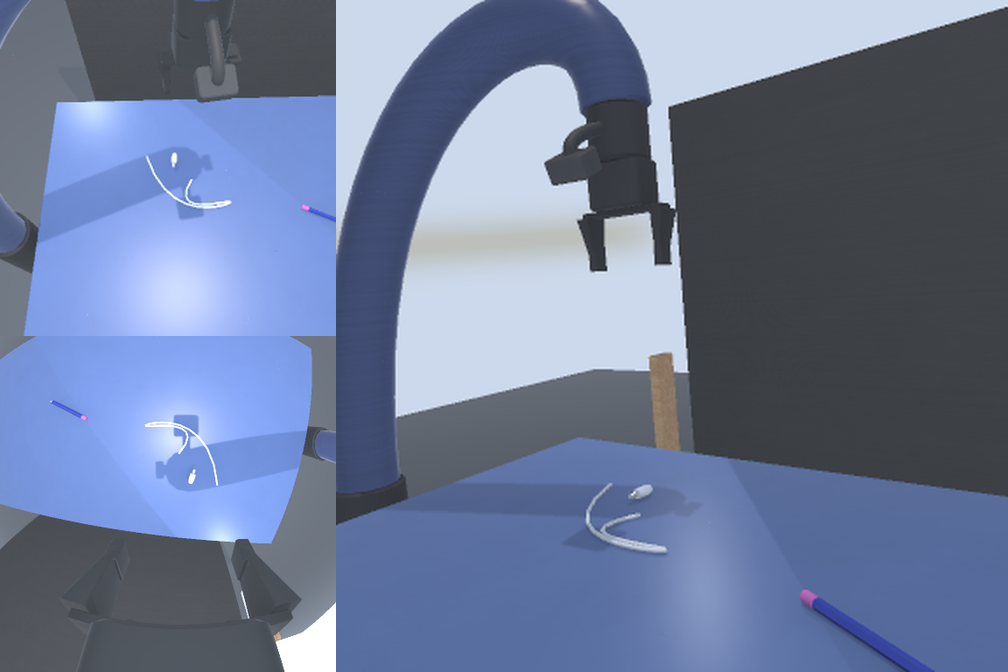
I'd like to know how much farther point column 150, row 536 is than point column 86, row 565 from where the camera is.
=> 0.272 m
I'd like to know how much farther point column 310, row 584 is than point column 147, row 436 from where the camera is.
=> 1.275 m
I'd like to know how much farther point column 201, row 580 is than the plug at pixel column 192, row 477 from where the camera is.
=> 0.348 m
